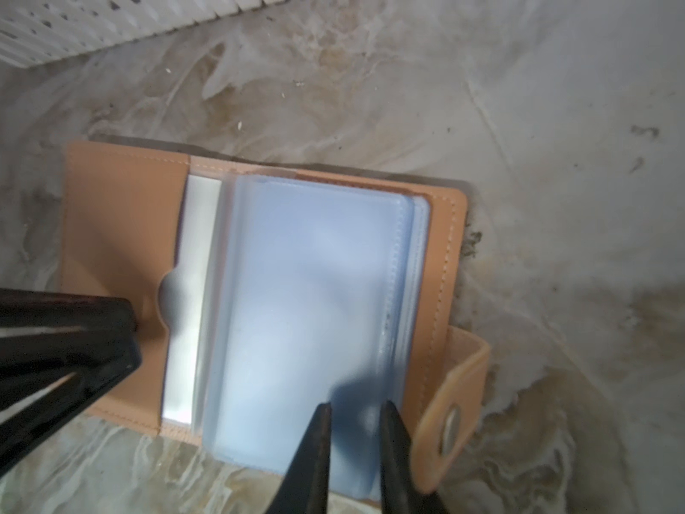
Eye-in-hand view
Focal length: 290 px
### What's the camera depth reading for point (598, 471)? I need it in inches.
It's roughly 3.3 inches from the lens.

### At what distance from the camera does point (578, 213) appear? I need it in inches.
It's 3.4 inches away.

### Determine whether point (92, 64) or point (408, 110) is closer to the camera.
point (408, 110)

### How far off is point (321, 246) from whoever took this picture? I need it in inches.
Around 3.8 inches.

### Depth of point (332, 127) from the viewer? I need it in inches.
It's roughly 4.1 inches from the lens.

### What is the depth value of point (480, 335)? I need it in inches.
3.7 inches from the camera.

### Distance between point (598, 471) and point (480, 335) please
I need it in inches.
Roughly 2.0 inches in a straight line.

